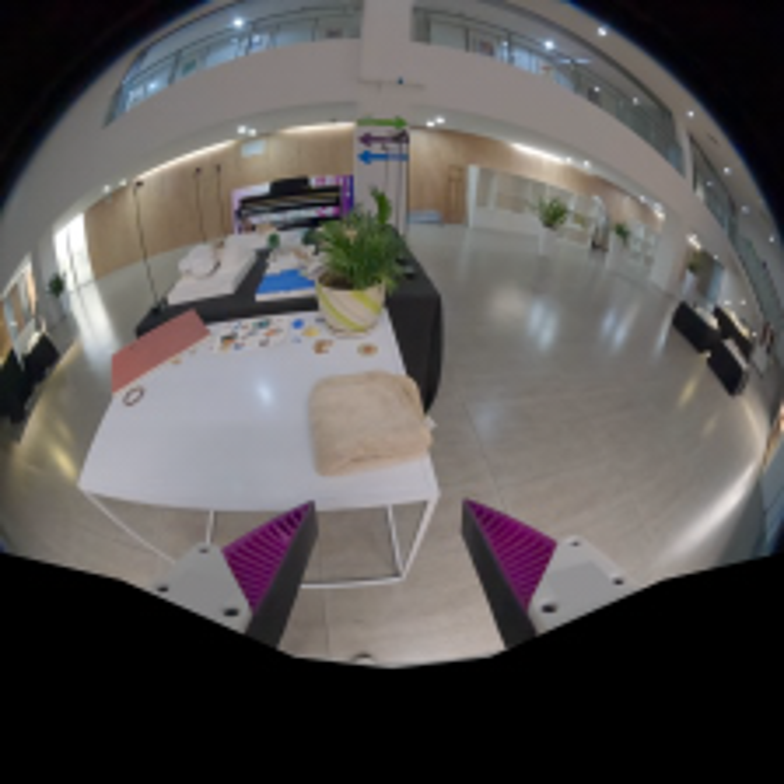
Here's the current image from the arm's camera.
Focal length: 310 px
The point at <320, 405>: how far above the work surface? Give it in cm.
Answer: It's 2.2 centimetres up.
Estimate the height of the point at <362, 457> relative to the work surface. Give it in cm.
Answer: It's 2.0 centimetres up.
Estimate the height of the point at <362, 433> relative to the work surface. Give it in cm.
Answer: It's 2.5 centimetres up.
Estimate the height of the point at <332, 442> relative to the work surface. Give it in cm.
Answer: Its height is 2.4 centimetres.
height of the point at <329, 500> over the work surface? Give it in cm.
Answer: Its height is 0.0 centimetres.
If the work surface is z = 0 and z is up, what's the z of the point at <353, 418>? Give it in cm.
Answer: It's 2.5 centimetres up.
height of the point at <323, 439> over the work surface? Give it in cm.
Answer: Its height is 2.4 centimetres.
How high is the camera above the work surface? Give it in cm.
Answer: It's 44.7 centimetres up.
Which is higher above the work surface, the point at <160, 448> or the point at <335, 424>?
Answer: The point at <335, 424> is higher.
